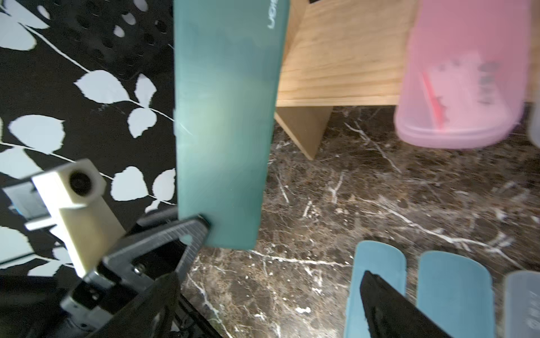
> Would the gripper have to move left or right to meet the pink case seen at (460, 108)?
right
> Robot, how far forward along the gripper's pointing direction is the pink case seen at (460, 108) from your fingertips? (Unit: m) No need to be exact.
about 0.09 m
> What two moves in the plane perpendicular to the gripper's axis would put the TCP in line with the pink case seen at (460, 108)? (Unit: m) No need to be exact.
right: 0.15 m, up: 0.06 m
